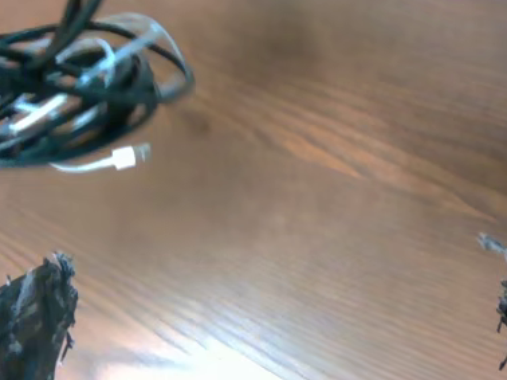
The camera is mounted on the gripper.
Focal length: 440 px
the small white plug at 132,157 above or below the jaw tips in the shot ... above
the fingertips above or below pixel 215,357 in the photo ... above
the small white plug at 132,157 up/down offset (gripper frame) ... 10 centimeters down
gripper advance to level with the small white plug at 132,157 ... 29 centimeters
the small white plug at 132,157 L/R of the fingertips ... left
